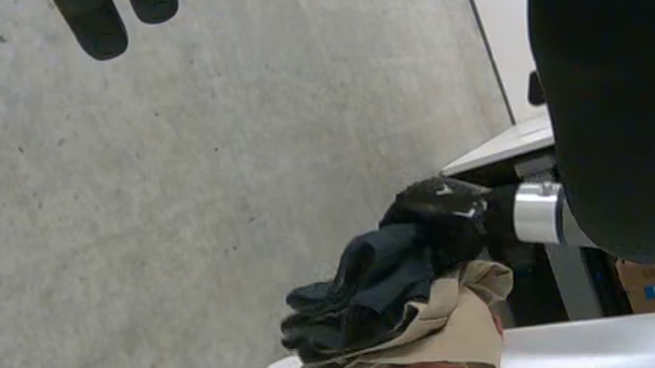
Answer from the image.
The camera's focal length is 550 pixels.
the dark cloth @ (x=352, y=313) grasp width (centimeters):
9
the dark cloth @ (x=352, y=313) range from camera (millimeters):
580
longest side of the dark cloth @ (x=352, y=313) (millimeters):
201
